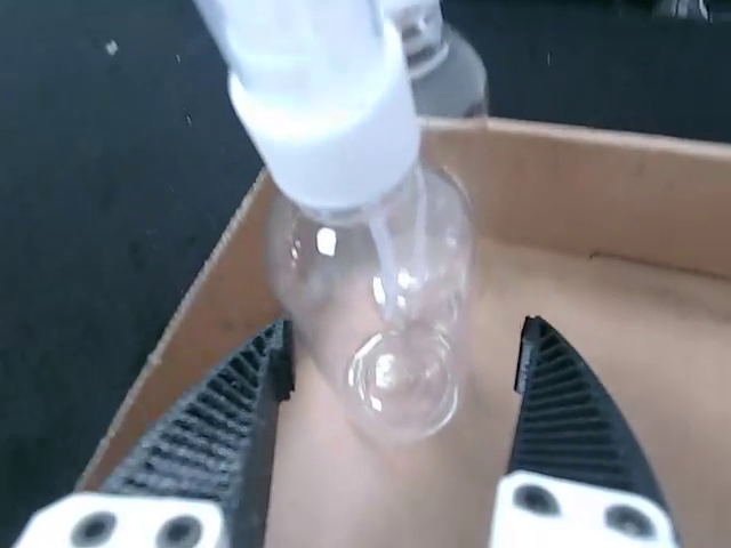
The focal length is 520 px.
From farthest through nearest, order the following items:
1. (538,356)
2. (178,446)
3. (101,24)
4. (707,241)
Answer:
1. (101,24)
2. (707,241)
3. (538,356)
4. (178,446)

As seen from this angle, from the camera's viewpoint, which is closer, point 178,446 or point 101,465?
point 178,446

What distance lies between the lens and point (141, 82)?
0.289 m

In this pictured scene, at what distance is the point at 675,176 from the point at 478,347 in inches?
3.02

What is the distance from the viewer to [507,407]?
16.3cm

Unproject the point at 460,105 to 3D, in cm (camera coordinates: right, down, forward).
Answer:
(2.5, -4.0, 12.9)

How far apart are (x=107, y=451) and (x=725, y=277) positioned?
0.187m

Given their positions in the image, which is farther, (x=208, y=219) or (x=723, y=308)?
(x=208, y=219)

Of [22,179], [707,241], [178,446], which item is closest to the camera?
[178,446]

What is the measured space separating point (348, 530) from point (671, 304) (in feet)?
0.404

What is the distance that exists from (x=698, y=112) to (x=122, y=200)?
0.815 ft

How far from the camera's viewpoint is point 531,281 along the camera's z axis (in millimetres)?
184

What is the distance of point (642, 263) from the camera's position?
0.172m

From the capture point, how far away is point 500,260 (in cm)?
18.9

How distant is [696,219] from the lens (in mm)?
146

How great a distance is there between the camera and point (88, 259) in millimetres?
224

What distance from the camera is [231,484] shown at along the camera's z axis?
8.6 centimetres

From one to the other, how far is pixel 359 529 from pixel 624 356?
9.7 cm

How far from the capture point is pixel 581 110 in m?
0.218

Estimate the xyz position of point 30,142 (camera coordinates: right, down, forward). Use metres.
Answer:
(-0.177, -0.068, 0.279)

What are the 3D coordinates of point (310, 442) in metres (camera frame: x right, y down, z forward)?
(-0.016, 0.056, 0.167)

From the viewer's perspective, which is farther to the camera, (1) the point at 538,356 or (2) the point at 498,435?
(2) the point at 498,435
